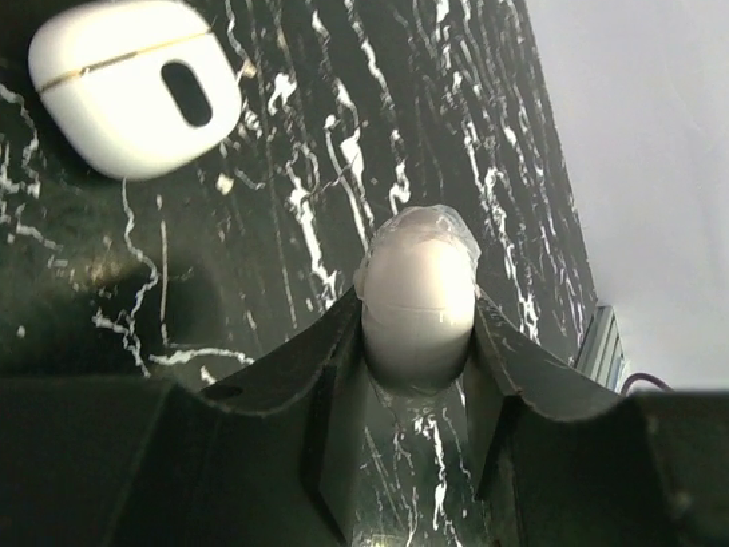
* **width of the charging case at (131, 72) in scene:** 2.0 in.
